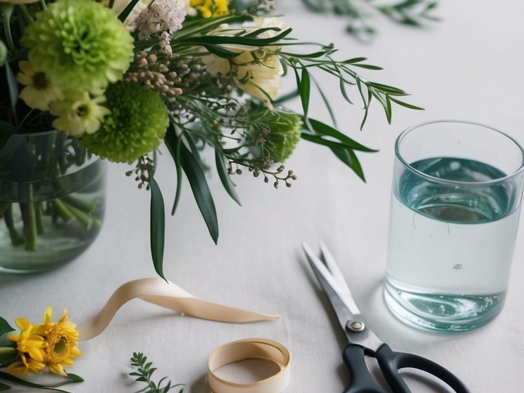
the beige ribbon at pixel x=166, y=301 distance from lens:
86.4 cm
the beige ribbon at pixel x=166, y=301 est. width:
1.7 cm
